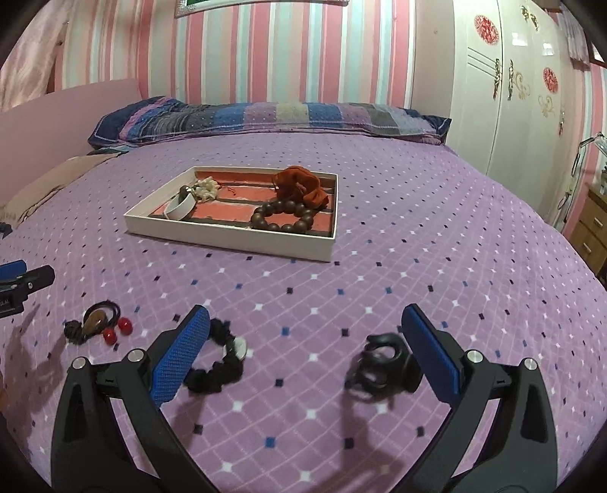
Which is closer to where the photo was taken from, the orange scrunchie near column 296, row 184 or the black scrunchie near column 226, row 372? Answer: The black scrunchie
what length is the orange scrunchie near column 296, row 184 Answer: 0.091 metres
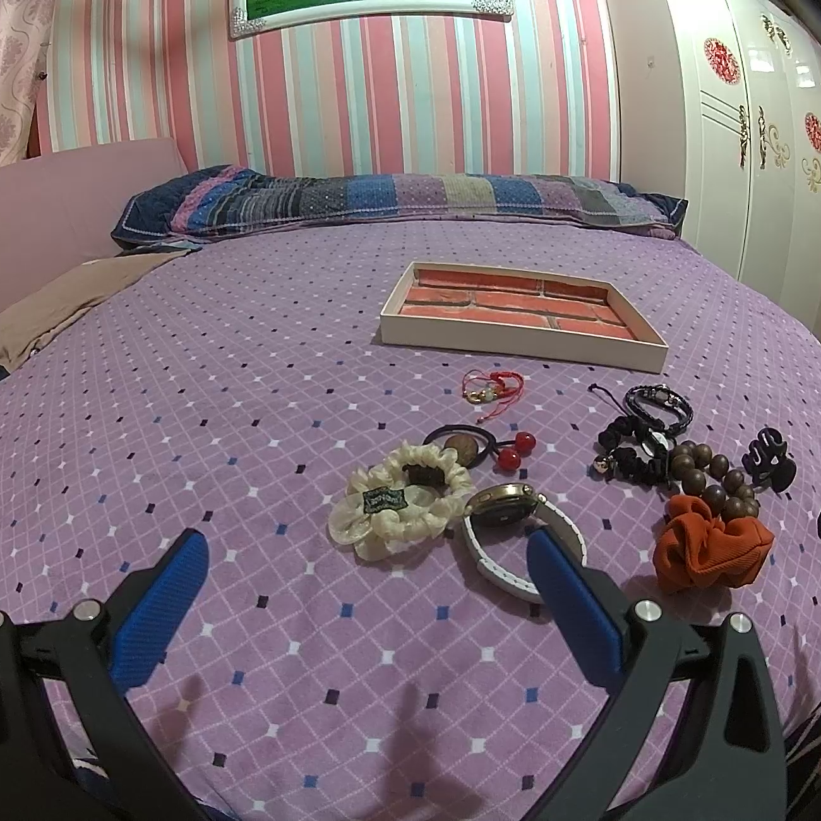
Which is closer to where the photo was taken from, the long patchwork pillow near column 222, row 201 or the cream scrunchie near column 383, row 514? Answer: The cream scrunchie
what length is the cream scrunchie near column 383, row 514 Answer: 0.089 metres
